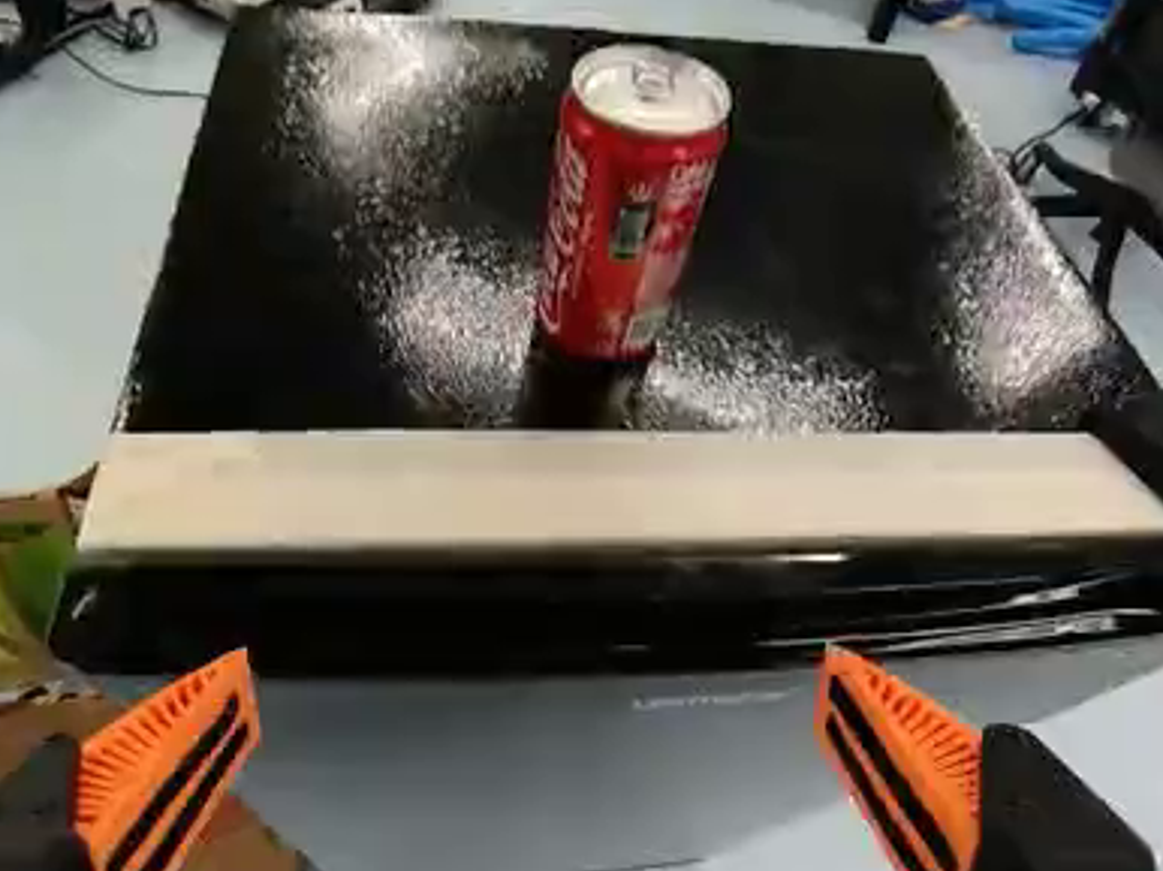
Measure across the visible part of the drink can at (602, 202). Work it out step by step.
True span ≈ 5.7 cm
Opposite edges: (545, 194), (700, 216)
Span in pixels = √((700 − 545)² + (216 − 194)²) = 157 px
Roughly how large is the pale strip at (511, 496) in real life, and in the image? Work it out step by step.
True span ≈ 42.4 cm
Opposite edges: (91, 500), (1148, 490)
Span in pixels = √((1148 − 91)² + (500 − 490)²) = 1057 px
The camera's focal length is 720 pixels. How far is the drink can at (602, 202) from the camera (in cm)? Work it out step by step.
Depth = focal length × true span / span in pixels = 720 × 5.7 / 157 = 26.1 cm
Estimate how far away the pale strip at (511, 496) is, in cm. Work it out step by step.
Depth = focal length × true span / span in pixels = 720 × 42.4 / 1057 = 28.9 cm
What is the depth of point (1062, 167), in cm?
177.0
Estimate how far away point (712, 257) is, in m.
0.37
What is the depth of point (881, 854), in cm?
97.4
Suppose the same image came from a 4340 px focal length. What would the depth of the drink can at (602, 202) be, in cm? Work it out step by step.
Depth = focal length × true span / span in pixels = 4340 × 5.7 / 157 = 157.6 cm
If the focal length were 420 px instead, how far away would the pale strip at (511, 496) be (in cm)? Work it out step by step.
Depth = focal length × true span / span in pixels = 420 × 42.4 / 1057 = 16.8 cm
